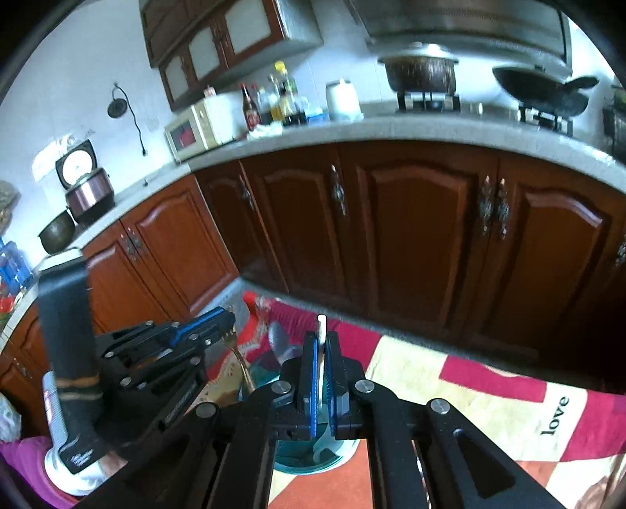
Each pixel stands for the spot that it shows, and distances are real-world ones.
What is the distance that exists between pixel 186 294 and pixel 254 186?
0.683 metres

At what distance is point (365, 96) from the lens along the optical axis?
0.854 metres

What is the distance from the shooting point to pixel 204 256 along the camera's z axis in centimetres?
117.4

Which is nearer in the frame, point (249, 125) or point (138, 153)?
point (249, 125)

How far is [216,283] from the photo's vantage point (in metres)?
1.289

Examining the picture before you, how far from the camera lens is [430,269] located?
648 millimetres

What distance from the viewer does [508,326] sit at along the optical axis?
57.5 centimetres

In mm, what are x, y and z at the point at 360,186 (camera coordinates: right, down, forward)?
(121, -245, 607)

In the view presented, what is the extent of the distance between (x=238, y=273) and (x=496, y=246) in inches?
51.06

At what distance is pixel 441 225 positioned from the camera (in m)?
0.542

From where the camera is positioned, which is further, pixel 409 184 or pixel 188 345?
pixel 409 184

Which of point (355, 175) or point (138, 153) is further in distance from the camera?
point (138, 153)

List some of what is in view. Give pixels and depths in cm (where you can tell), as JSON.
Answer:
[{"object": "small gold-toned metal fork", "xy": [239, 362]}, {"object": "pale wooden chopstick", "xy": [321, 344], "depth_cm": 11.4}]

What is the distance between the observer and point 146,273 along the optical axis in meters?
0.917

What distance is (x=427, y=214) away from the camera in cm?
54.9

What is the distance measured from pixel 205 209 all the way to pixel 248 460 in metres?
1.242

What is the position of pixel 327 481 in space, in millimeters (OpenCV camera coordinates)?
(16, 255, 225)

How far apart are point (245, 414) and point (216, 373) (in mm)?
391
